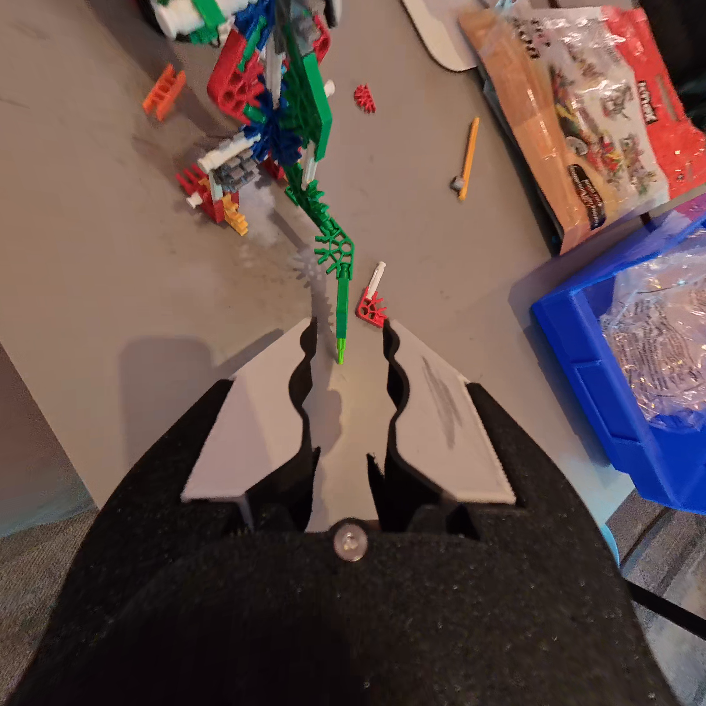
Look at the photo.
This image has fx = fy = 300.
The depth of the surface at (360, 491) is 8.3 inches.
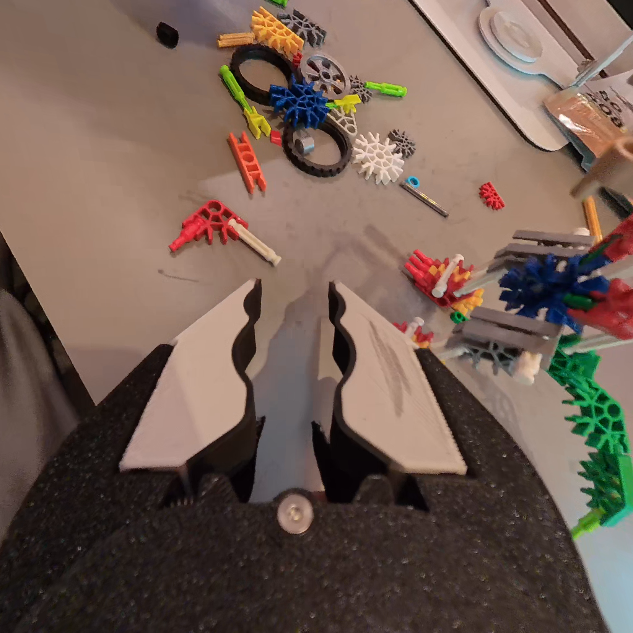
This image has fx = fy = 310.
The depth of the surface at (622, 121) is 13.1 inches.
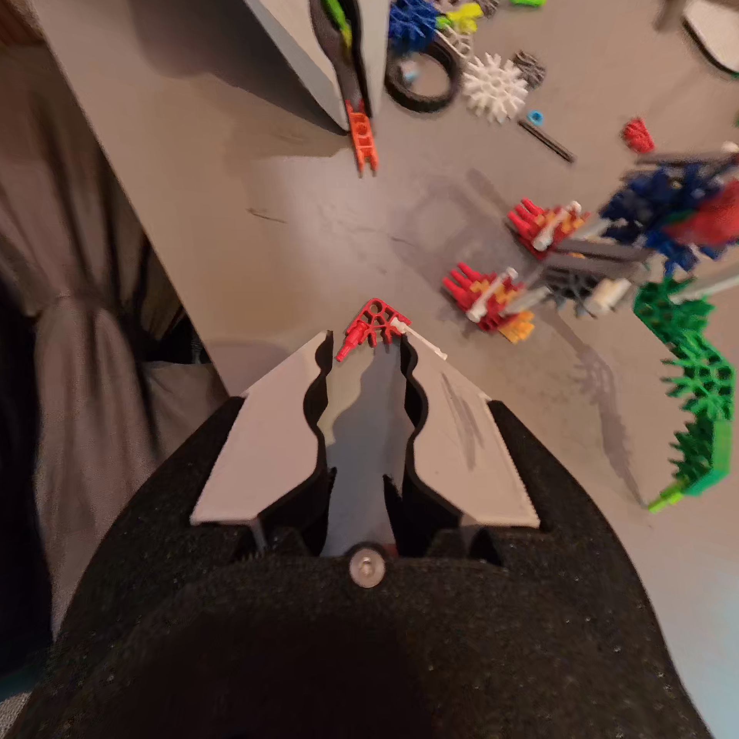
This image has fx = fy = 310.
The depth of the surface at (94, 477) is 7.5 inches.
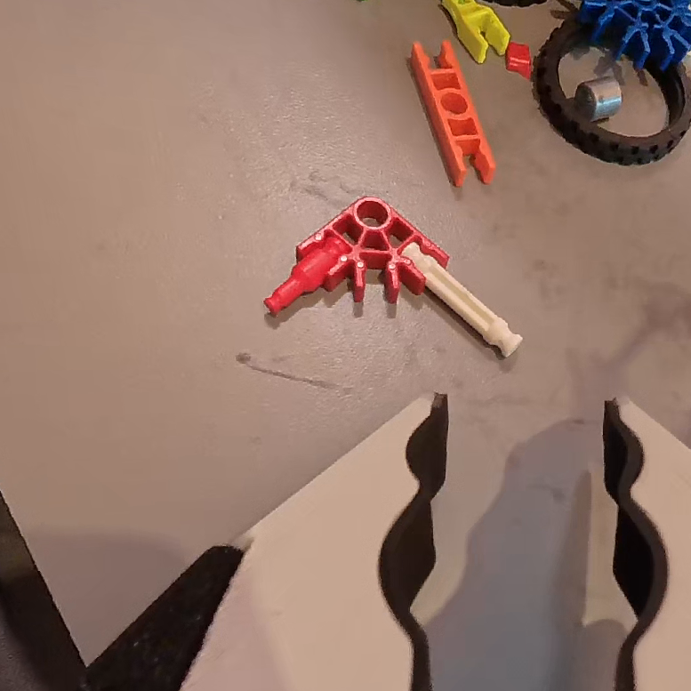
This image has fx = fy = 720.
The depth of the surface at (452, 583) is 5.6 inches.
